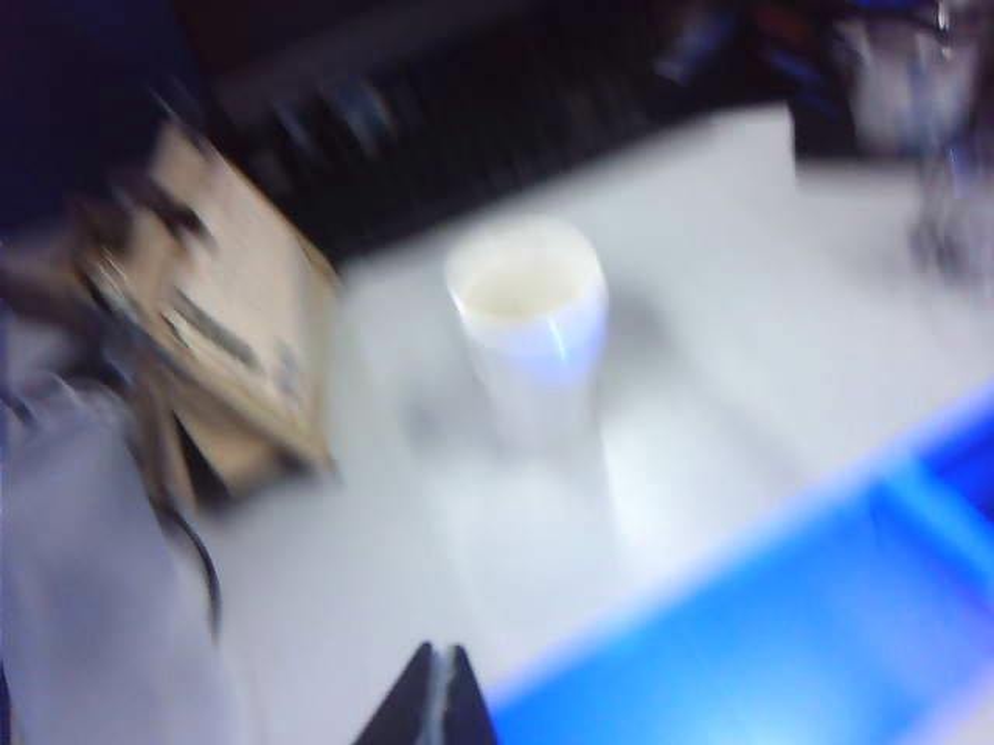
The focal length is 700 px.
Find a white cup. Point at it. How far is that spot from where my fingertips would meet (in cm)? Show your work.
Where the fingertips would meet: pixel (441, 656), depth ≈ 9.5 cm
White cup: pixel (522, 278), depth ≈ 41.0 cm
Forward = object depth - fingertip depth = 41.0 - 9.5 = 31.5 cm
Right of the fingertips ≈ 1.6 cm
Down from the fingertips ≈ -9.4 cm
Distance = √(forward² + right² + down²) = √(31.5² + 1.6² + (-9.4)²) = 32.9 cm
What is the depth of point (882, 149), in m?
0.609
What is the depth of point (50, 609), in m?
0.393
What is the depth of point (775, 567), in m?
0.385
